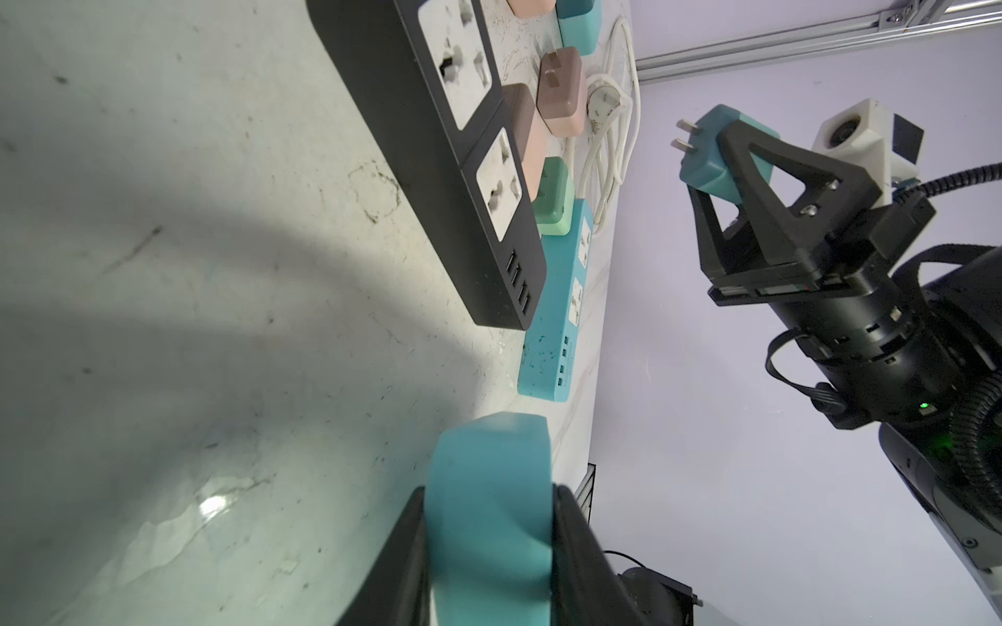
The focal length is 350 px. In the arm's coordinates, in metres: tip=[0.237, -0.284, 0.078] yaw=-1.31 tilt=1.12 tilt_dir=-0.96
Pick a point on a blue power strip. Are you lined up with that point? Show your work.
Blue power strip: pixel (551, 335)
Going straight down, the gripper lands at: (325, 451)
Offset right in the image ≈ 0.187 m
Offset up in the image ≈ 0.003 m
Image right, in the arm's axes = (cos(yaw), sin(yaw)) = (cos(-1.31), sin(-1.31)) = (0.258, -0.966)
Image up, in the arm's axes = (-sin(yaw), cos(yaw)) = (0.966, 0.258)
Move = offset right * image right + offset up * image up = 0.187 * (0.258, -0.966) + 0.003 * (0.966, 0.258) = (0.051, -0.180) m
Target = tip + move = (0.237, -0.284) + (0.051, -0.180) = (0.288, -0.464) m
Length of the move = sqrt(0.051^2 + (-0.180)^2) = 0.187 m
Lined up (within 0.02 m)? 0.187 >= 0.02, so no
